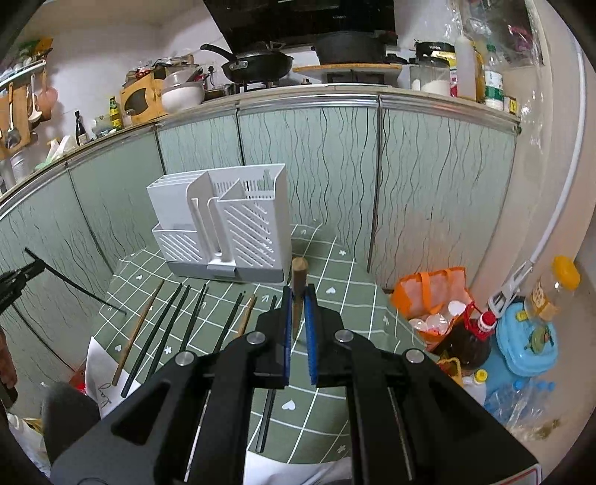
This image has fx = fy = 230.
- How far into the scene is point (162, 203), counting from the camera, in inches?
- around 13.6 inches
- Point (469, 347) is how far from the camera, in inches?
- around 15.7 inches
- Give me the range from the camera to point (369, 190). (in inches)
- around 25.9 inches
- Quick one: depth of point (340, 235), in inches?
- around 30.9 inches
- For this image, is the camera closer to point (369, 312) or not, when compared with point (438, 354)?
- yes
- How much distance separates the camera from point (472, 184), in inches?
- around 20.1 inches
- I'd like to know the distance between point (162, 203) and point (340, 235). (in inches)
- around 23.2 inches
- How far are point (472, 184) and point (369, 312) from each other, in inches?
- around 20.6 inches
